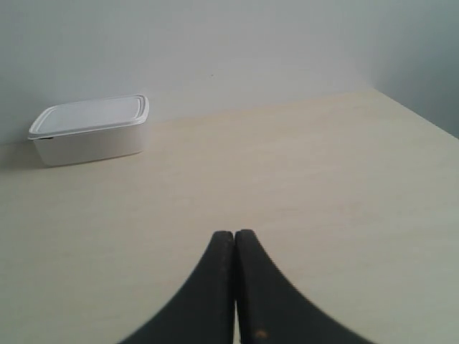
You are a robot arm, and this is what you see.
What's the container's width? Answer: approx. 0.173 meters
